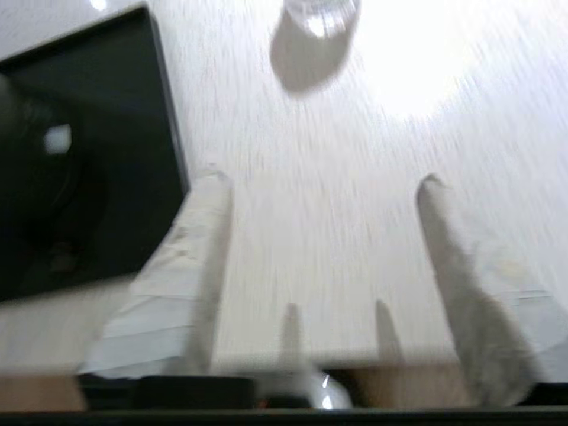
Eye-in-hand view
**Is point (56, 77) more than 0.7 m from where the picture was taken?**
Nope.

**Which has the lower depth value, point (60, 287) or the counter at (328, 236)?**
The counter at (328, 236).

**Work out whether point (480, 83) or point (54, 181) is the more distant one.**
Point (54, 181).

**what is distance between point (480, 83) and the counter at (328, 236)
Use m.**
0.16 m.

**I'm checking: point (389, 67) further than 0.45 m from the camera?**
Nope.

**Give me the depth of point (494, 172). Use m.**
0.27 m.

